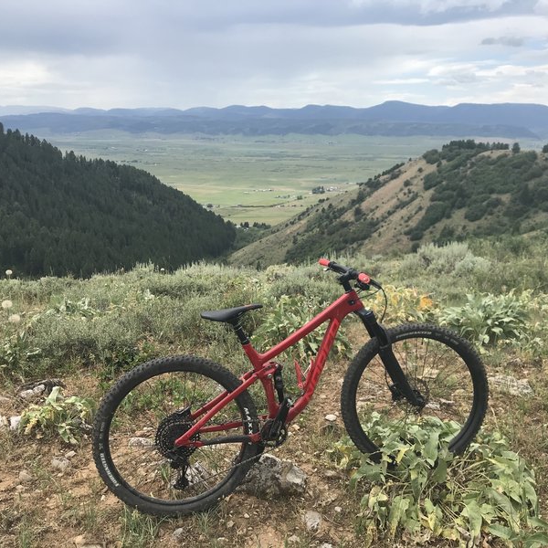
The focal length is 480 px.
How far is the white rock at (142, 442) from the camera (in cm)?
365.4
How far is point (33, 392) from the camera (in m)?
4.723
